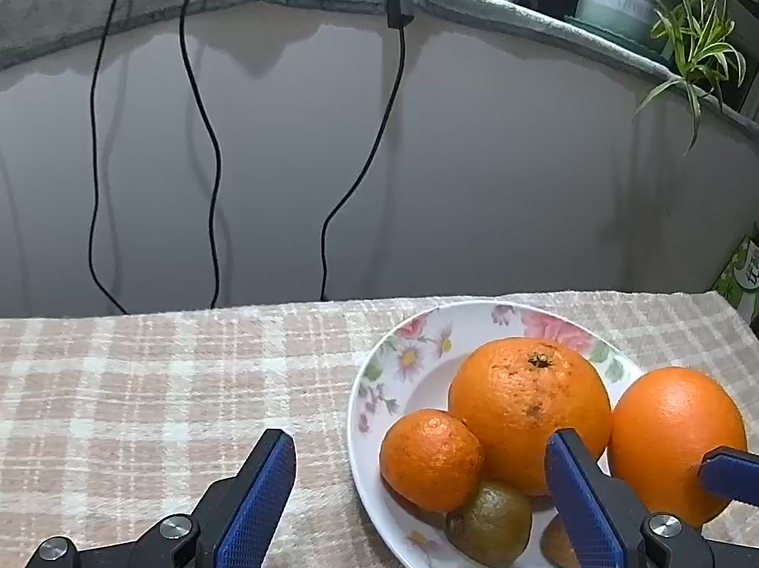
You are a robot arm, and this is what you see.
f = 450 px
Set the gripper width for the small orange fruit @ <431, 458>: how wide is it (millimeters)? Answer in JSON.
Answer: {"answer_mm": 37}
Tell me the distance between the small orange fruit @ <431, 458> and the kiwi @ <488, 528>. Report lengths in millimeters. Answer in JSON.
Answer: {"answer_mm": 37}
